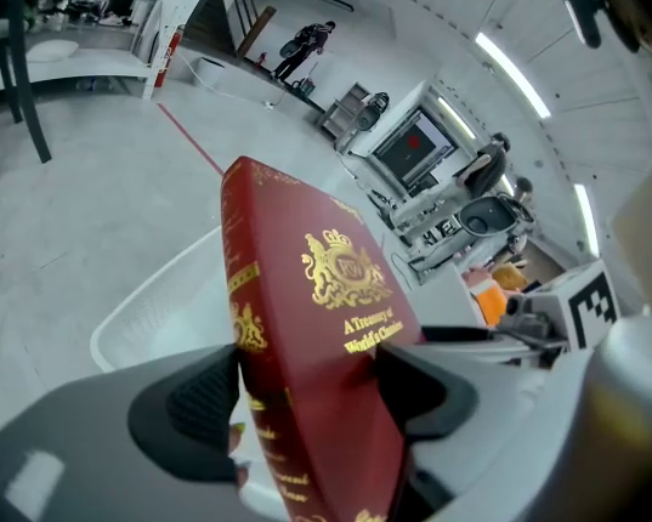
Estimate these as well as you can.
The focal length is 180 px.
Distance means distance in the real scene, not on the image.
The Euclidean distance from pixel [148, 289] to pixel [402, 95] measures 180 in.
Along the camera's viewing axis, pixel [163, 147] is 20 in out.
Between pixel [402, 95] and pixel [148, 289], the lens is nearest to pixel [148, 289].
